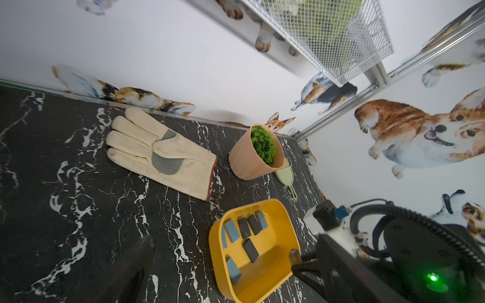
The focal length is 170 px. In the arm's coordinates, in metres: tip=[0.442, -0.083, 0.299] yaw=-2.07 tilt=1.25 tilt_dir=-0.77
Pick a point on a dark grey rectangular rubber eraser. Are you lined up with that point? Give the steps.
Dark grey rectangular rubber eraser: at (248, 246)
Going straight down, the gripper lands at: (127, 277)
Error right in the picture ≈ 0.240 m
Error up in the picture ≈ 0.065 m
Picture right, in the arm's axes = (cos(yaw), sin(yaw)) = (cos(-2.07), sin(-2.07)) = (-0.479, -0.878)
Picture up, in the arm's axes = (-sin(yaw), cos(yaw)) = (0.878, -0.479)
Move = error right * picture right + error up * picture up = 0.240 * (-0.479, -0.878) + 0.065 * (0.878, -0.479) = (-0.058, -0.242) m
Goal = tip + move = (0.442, -0.083) + (-0.058, -0.242) = (0.384, -0.325) m
Distance to move = sqrt((-0.058)^2 + (-0.242)^2) = 0.249 m
Lined up (within 0.02 m)? 0.249 >= 0.02, so no
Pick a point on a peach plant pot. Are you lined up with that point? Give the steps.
Peach plant pot: at (250, 167)
Going straight down, the gripper lands at: (127, 277)
Error right in the picture ≈ 0.196 m
Error up in the picture ≈ 0.225 m
Picture right, in the arm's axes = (cos(yaw), sin(yaw)) = (cos(-2.07), sin(-2.07)) = (-0.479, -0.878)
Picture up, in the arm's axes = (-sin(yaw), cos(yaw)) = (0.878, -0.479)
Move = error right * picture right + error up * picture up = 0.196 * (-0.479, -0.878) + 0.225 * (0.878, -0.479) = (0.104, -0.280) m
Goal = tip + move = (0.442, -0.083) + (0.104, -0.280) = (0.546, -0.363) m
Distance to move = sqrt(0.104^2 + (-0.280)^2) = 0.299 m
Lined up (within 0.02 m)? 0.299 >= 0.02, so no
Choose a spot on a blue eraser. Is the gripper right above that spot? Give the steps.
Blue eraser: at (235, 273)
Going straight down, the gripper lands at: (127, 277)
Error right in the picture ≈ 0.202 m
Error up in the picture ≈ 0.014 m
Picture right, in the arm's axes = (cos(yaw), sin(yaw)) = (cos(-2.07), sin(-2.07)) = (-0.479, -0.878)
Picture up, in the arm's axes = (-sin(yaw), cos(yaw)) = (0.878, -0.479)
Move = error right * picture right + error up * picture up = 0.202 * (-0.479, -0.878) + 0.014 * (0.878, -0.479) = (-0.084, -0.184) m
Goal = tip + move = (0.442, -0.083) + (-0.084, -0.184) = (0.358, -0.267) m
Distance to move = sqrt((-0.084)^2 + (-0.184)^2) = 0.202 m
Lined up (within 0.02 m)? 0.202 >= 0.02, so no
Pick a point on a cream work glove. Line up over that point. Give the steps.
Cream work glove: at (152, 150)
Going straight down, the gripper lands at: (127, 277)
Error right in the picture ≈ -0.032 m (measured in the arm's xy plane; from this camera angle, the point appears right of the landing spot)
Error up in the picture ≈ 0.214 m
Picture right, in the arm's axes = (cos(yaw), sin(yaw)) = (cos(-2.07), sin(-2.07)) = (-0.479, -0.878)
Picture up, in the arm's axes = (-sin(yaw), cos(yaw)) = (0.878, -0.479)
Move = error right * picture right + error up * picture up = -0.032 * (-0.479, -0.878) + 0.214 * (0.878, -0.479) = (0.203, -0.074) m
Goal = tip + move = (0.442, -0.083) + (0.203, -0.074) = (0.645, -0.157) m
Distance to move = sqrt(0.203^2 + (-0.074)^2) = 0.216 m
Lined up before the move (within 0.02 m)? 0.216 >= 0.02, so no
